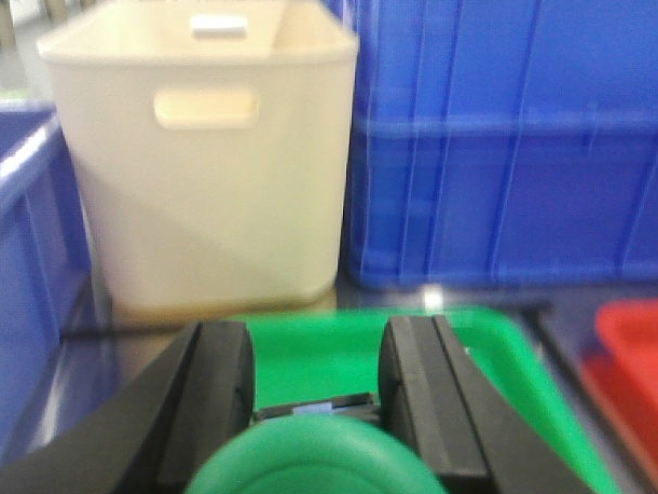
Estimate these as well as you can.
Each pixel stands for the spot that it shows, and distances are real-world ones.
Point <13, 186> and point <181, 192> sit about 120 mm from each other.
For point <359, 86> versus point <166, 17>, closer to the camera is point <359, 86>.
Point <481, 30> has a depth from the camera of 427 mm.
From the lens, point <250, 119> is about 403 mm away.
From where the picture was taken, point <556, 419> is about 364 mm away.
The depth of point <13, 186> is 346 mm.
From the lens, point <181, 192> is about 428 mm away.
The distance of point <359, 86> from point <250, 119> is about 111 mm.
